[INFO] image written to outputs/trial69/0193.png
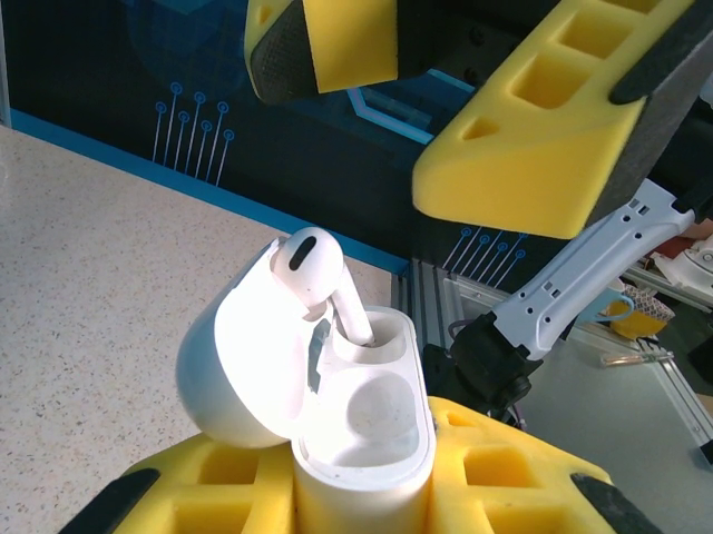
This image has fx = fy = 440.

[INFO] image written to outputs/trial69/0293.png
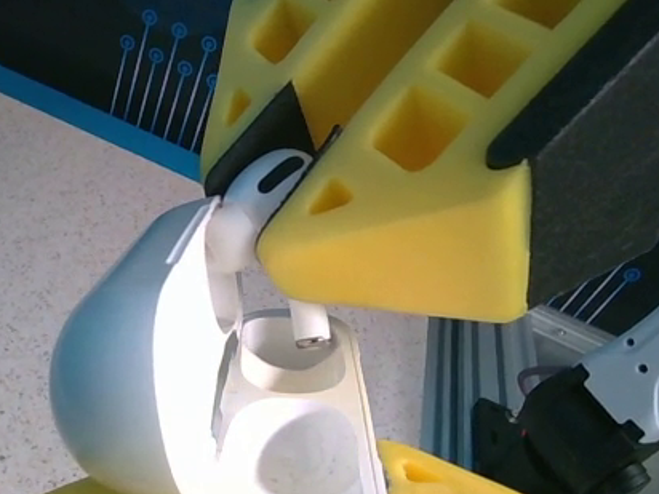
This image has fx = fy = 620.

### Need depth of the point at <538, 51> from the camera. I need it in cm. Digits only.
7.6

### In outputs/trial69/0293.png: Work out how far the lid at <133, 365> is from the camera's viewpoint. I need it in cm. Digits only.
6.1

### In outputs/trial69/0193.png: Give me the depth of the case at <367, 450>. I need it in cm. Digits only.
6.9

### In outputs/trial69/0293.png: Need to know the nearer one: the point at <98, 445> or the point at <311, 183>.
point at <98, 445>

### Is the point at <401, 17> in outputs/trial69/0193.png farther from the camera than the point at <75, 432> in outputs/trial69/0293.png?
yes

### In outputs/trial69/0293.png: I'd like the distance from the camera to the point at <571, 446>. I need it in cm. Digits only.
44.2

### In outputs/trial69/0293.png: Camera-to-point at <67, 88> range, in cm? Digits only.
74.9

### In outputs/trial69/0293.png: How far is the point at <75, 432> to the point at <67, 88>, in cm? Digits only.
78.0

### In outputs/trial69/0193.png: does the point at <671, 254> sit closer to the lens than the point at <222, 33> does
no

